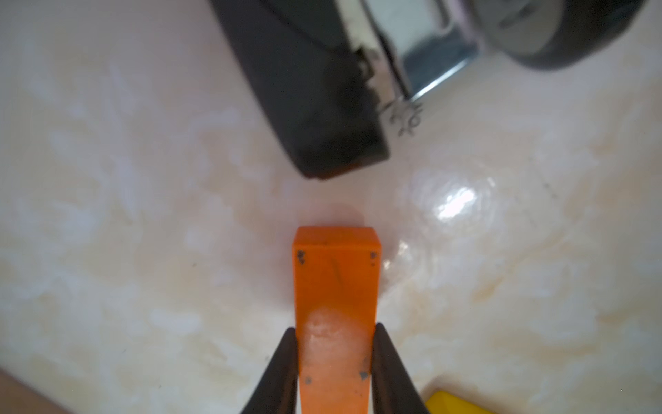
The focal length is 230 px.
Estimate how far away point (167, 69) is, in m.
0.076
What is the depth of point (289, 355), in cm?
7.8
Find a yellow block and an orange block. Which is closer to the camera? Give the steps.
Yellow block: at (447, 400), depth ≈ 11.7 cm
Orange block: at (336, 255), depth ≈ 7.3 cm
Comparison: 7.3 < 11.7
Closer to the camera: orange block
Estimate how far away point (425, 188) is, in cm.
8.5
